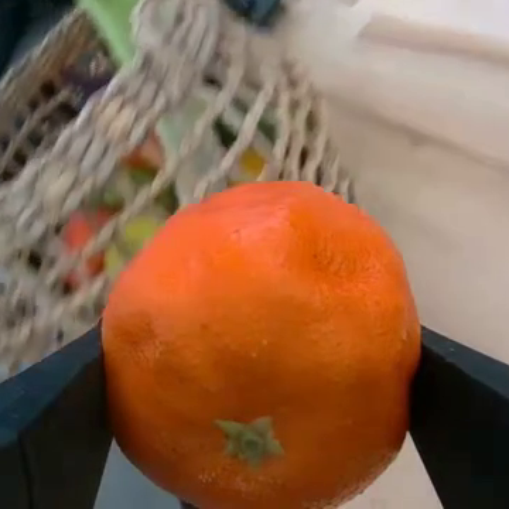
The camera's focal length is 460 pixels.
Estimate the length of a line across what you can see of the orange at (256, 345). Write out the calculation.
Real size: about 6.0 cm
Endpoints: (103, 345), (419, 345)
Size in the image = 419 - 103 = 316 px
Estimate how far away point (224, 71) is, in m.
0.250
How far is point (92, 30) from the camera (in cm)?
39.3
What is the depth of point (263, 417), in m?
0.076
